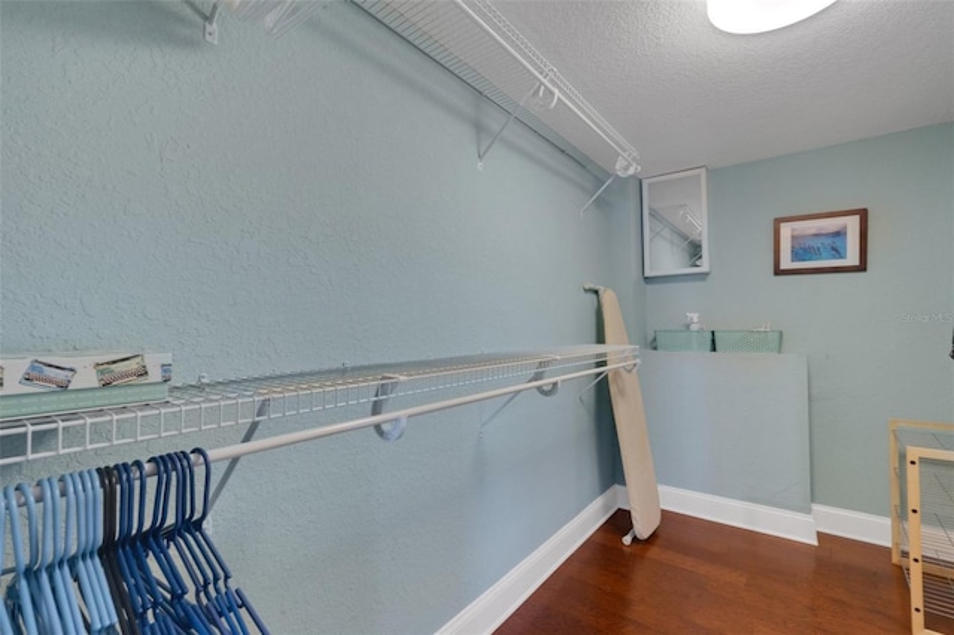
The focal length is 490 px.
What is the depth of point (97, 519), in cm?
96.5
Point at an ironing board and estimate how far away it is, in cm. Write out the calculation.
Location: (631, 428)
Opposite edges: (604, 288), (649, 535)
Size in pixels = √((649 − 604)² + (535 − 288)²) = 251 px
Real size ≈ 141.4 cm
Distance from the camera = focal length × real size / size in pixels = 490 × 141.4 / 251 = 276.0 cm
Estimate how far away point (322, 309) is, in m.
1.52
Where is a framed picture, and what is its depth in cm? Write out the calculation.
Location: (822, 242)
Opposite edges: (775, 249), (866, 236)
Size in pixels = √((866 − 775)² + (249 − 236)²) = 92 px
Real size ≈ 51.9 cm
Distance from the camera = focal length × real size / size in pixels = 490 × 51.9 / 92 = 276.4 cm
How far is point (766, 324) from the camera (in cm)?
296.0
